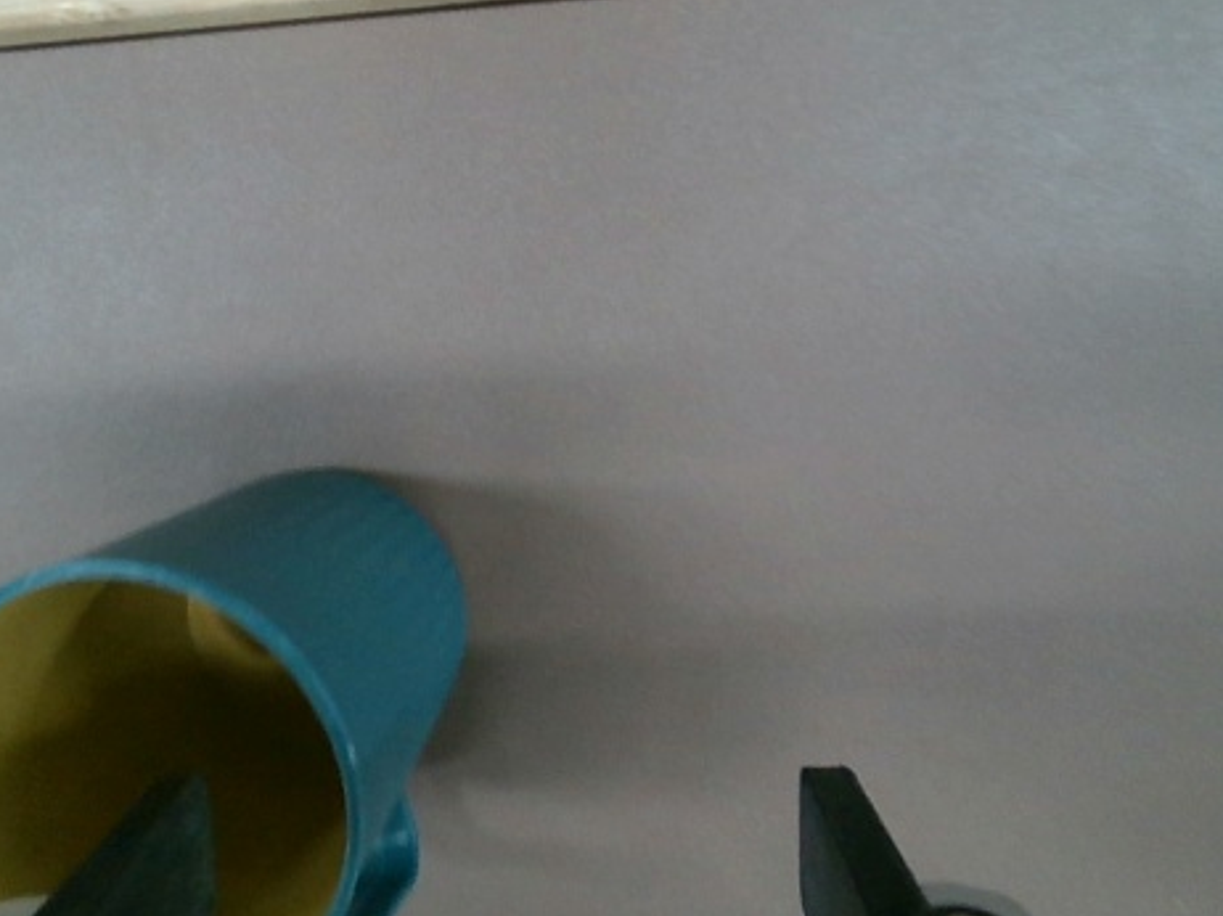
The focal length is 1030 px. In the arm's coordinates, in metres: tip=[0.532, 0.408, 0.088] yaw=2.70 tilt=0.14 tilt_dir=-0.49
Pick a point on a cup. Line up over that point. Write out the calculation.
Cup: pixel (311, 604)
Where the gripper would land: (573, 629)
Gap right in the image ~ -0.032 m
Gap up in the image ~ 0.029 m
Image right, in the arm's axes = (cos(yaw), sin(yaw)) = (cos(2.70), sin(2.70)) = (-0.904, 0.427)
Image up, in the arm's axes = (-sin(yaw), cos(yaw)) = (-0.427, -0.904)
Move = gap right * image right + gap up * image up = -0.032 * (-0.904, 0.427) + 0.029 * (-0.427, -0.904) = (0.017, -0.040) m
Target = tip + move = (0.532, 0.408) + (0.017, -0.040) = (0.549, 0.368) m
Distance to move = sqrt(0.017**2 + (-0.040)**2) = 0.043 m
Lined up before the move (within 0.02 m)? 0.043 >= 0.02, so no
